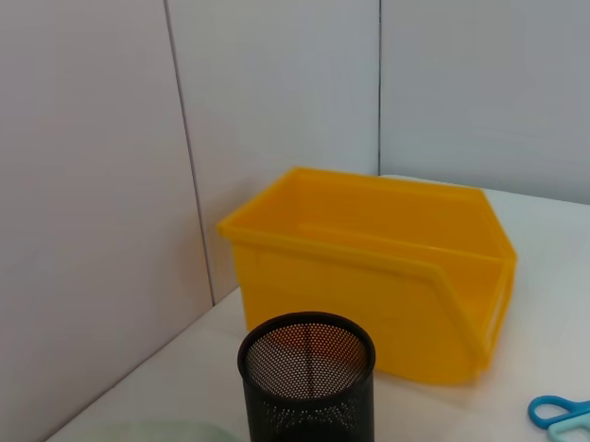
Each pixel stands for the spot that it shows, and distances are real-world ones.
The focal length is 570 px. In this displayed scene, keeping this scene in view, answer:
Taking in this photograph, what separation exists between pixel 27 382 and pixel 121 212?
0.451ft

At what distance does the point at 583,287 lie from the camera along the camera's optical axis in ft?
1.836

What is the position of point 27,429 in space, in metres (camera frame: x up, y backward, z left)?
(-0.149, -0.414, 0.191)

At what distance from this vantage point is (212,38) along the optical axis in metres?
0.497

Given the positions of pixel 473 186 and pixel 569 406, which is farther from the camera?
pixel 473 186

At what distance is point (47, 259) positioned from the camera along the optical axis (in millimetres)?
399

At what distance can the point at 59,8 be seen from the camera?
1.214ft

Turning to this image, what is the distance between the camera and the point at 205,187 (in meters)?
0.527

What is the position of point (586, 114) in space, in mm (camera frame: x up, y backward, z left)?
(130, -715, -356)

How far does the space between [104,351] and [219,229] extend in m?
0.134

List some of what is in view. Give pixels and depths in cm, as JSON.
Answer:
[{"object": "yellow trash can", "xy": [373, 269], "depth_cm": 41.6}, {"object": "pen holder", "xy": [306, 381], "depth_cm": 39.5}]

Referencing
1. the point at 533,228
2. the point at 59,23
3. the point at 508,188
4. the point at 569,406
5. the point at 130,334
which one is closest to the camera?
the point at 59,23

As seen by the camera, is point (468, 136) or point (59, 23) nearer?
point (59, 23)

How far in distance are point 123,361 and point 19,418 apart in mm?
93

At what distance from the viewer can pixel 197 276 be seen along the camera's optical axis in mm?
540

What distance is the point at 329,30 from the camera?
67.6cm

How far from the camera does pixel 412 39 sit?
787 mm

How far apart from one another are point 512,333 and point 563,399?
8.5 cm
